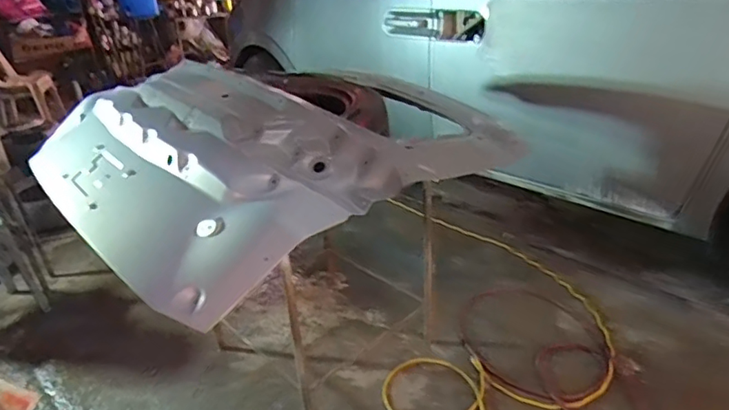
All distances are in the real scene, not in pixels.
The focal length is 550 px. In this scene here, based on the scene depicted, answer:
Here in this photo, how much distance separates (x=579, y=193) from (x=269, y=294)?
59.03 inches

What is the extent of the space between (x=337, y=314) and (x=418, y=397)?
59.1cm

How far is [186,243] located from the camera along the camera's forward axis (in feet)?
3.715

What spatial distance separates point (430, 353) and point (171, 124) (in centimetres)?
131.6

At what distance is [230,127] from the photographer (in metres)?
1.344

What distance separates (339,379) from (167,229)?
3.534 feet

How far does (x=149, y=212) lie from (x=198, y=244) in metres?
0.174

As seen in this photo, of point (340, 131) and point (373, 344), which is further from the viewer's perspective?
point (373, 344)

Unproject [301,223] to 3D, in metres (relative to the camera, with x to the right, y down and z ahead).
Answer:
(-0.130, 0.038, 1.131)

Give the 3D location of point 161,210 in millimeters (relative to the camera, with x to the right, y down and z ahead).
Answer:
(-444, 13, 1203)

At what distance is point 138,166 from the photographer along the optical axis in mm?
1361

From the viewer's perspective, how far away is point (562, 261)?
2.626 m

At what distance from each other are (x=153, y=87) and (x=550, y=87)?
5.187 feet

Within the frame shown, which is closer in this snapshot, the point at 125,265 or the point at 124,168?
the point at 125,265

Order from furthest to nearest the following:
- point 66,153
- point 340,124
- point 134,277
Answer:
point 66,153, point 340,124, point 134,277

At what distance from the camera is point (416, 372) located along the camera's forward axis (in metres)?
2.020

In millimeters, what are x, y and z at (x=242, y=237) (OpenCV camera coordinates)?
(-246, 66, 1107)

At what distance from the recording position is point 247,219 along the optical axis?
113.2cm

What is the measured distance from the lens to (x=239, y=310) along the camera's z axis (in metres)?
2.455

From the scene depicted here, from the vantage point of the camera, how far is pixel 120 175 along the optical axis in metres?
1.369

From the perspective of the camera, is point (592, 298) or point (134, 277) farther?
point (592, 298)

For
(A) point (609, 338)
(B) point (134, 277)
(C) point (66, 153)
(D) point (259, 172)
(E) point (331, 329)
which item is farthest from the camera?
(E) point (331, 329)

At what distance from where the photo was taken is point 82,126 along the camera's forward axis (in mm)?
1676
